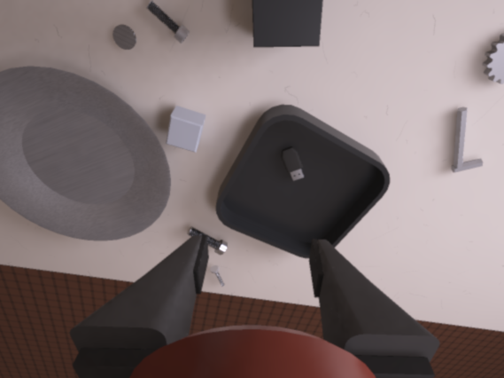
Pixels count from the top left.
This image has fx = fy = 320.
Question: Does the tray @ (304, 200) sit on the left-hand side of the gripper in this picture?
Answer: No

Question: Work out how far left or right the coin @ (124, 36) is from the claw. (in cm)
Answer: 11.7 centimetres to the left

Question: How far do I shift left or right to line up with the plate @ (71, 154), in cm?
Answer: 19.9 centimetres to the left

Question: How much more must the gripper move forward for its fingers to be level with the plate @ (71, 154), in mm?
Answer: Approx. 200 millimetres

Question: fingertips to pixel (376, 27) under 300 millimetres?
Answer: Yes

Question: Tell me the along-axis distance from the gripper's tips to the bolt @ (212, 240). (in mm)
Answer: Approx. 201 millimetres

